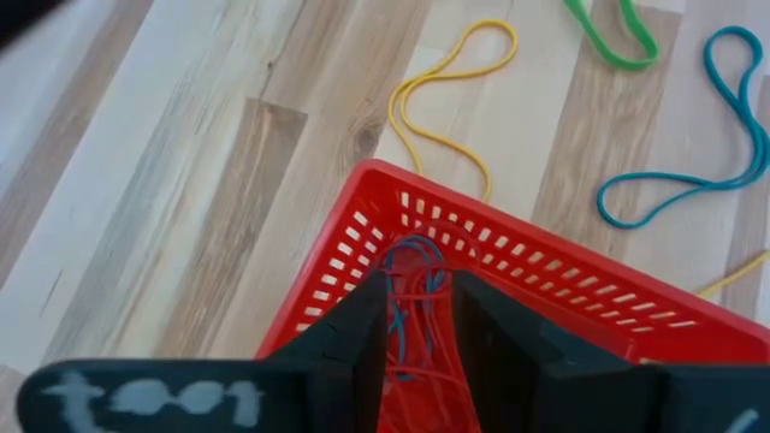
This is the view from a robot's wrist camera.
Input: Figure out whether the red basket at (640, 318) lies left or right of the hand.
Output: Right, no doubt.
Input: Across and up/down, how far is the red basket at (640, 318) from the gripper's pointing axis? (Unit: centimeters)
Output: You'd move 9.3 centimeters to the right and 3.6 centimeters down.
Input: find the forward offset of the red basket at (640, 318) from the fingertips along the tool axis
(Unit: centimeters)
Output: Something like 3.8 centimeters.
